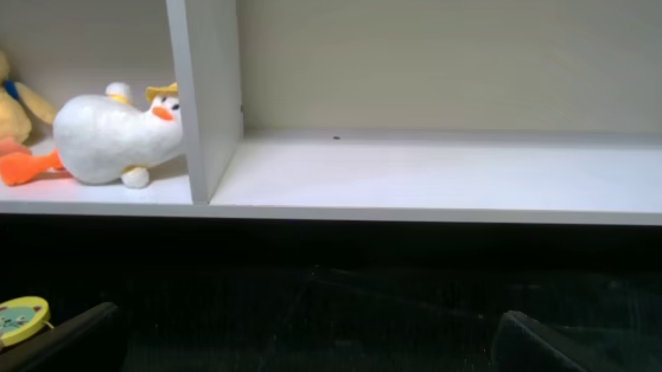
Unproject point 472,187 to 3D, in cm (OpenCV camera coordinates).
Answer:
(12.6, 0.2, 35.4)

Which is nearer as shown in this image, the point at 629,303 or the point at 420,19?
the point at 629,303

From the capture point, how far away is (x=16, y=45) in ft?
1.34

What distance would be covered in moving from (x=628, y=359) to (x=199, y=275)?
1.186 feet

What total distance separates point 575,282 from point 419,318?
0.17 meters

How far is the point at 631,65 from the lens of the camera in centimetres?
45.6

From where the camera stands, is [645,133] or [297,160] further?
[645,133]

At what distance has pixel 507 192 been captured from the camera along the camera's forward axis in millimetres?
350

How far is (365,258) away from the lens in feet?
1.33

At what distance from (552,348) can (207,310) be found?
0.30m

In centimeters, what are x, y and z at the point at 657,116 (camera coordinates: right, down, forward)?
(38.7, -8.2, 48.2)

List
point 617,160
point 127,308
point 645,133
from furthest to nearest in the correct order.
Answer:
point 645,133 > point 617,160 > point 127,308

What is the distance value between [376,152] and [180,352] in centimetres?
26.7

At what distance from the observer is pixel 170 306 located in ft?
1.09

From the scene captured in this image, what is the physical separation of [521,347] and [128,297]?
342mm

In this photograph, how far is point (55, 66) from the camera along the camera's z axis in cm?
41.8

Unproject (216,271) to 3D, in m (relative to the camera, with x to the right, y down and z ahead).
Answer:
(-0.113, 0.085, 0.376)

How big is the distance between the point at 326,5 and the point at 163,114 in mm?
214

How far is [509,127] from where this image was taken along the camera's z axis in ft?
1.59

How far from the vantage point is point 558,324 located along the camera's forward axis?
332mm

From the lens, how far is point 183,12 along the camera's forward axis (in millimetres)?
262

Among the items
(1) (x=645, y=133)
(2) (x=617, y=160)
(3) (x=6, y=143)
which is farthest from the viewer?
(1) (x=645, y=133)

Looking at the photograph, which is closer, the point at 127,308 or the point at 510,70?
the point at 127,308
